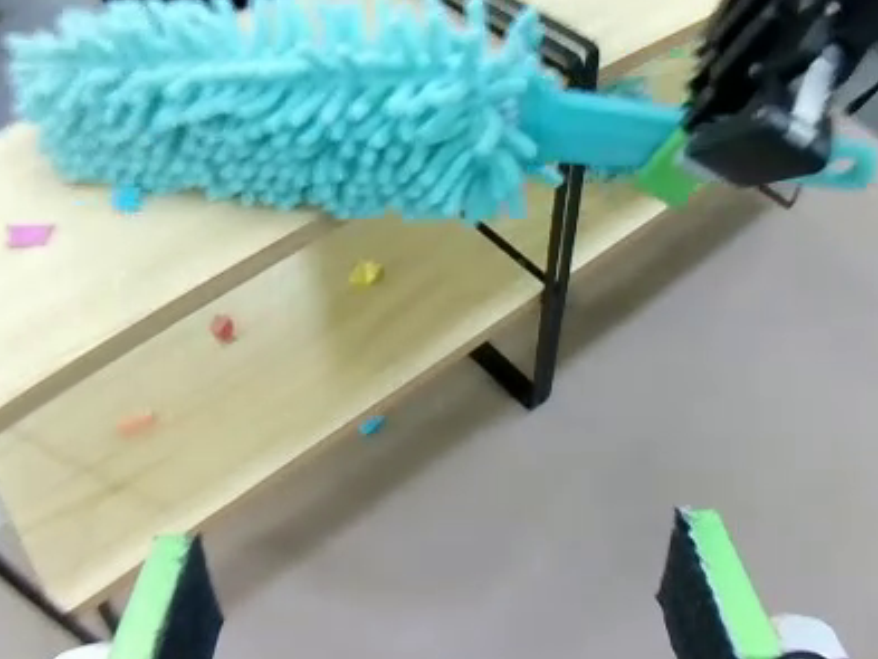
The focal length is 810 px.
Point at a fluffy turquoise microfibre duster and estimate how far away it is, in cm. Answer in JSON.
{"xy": [340, 108], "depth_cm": 32.7}
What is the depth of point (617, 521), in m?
0.639
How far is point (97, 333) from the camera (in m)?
0.338
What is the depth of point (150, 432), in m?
0.511
